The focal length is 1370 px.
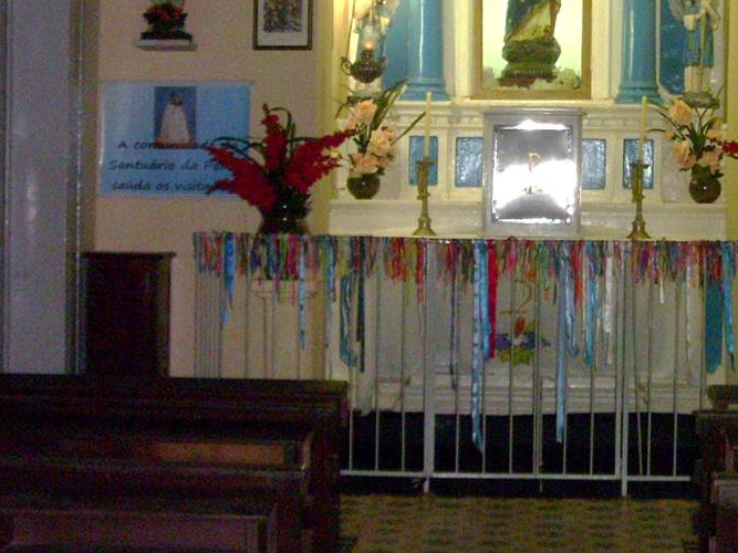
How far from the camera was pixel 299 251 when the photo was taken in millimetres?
6018

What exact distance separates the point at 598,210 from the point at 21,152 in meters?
3.46

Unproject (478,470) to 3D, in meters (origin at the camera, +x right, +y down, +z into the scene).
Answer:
(0.52, 0.91, 6.50)

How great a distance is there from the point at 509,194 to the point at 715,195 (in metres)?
1.16

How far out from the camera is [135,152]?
22.9ft

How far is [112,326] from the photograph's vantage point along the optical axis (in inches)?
260

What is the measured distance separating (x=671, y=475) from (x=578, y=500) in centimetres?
46

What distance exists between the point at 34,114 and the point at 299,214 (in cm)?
145

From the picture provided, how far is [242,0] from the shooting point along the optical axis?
693 cm

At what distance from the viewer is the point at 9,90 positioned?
6725mm

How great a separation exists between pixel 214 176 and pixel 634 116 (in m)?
2.93

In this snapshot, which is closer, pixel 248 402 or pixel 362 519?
pixel 248 402

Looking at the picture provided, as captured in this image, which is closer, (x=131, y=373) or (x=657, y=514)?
(x=657, y=514)

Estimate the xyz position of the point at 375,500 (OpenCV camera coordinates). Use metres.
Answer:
(0.04, 0.94, 5.88)

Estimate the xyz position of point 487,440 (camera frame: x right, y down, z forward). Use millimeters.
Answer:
(602, 828, 6960)

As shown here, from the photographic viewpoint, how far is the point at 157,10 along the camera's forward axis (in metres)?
6.69

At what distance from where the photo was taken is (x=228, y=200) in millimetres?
6947

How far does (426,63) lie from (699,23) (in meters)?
1.78

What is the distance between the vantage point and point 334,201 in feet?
27.3

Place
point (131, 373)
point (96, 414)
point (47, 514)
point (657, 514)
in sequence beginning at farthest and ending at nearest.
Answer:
1. point (131, 373)
2. point (657, 514)
3. point (96, 414)
4. point (47, 514)

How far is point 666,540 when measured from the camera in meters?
5.14

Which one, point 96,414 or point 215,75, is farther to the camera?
point 215,75

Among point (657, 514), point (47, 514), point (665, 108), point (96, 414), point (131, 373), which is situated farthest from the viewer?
point (665, 108)
